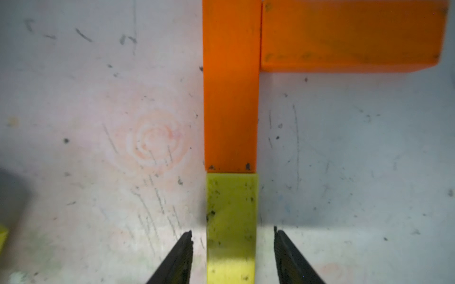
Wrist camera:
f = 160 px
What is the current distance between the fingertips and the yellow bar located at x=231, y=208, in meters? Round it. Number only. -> 0.02
